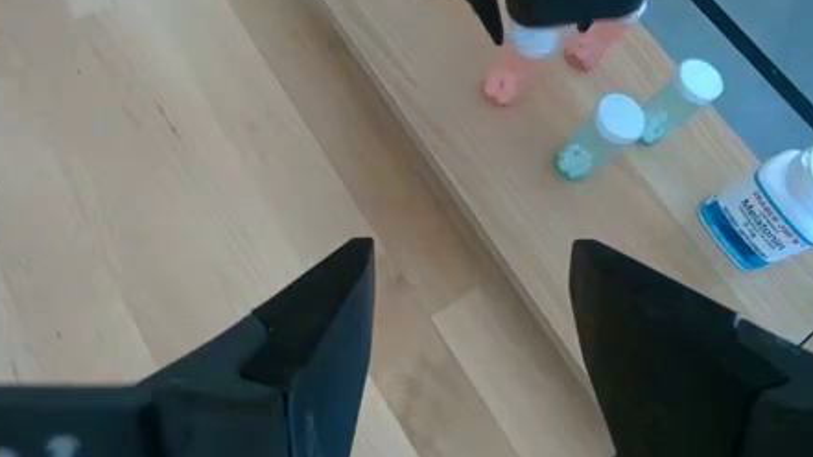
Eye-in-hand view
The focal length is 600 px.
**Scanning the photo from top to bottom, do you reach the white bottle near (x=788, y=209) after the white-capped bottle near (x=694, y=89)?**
yes

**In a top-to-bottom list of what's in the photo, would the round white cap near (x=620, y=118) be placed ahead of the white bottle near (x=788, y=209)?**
yes

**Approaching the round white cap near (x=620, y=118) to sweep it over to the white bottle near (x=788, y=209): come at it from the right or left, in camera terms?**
left

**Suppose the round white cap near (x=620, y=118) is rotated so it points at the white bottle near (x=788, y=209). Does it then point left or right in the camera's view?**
right

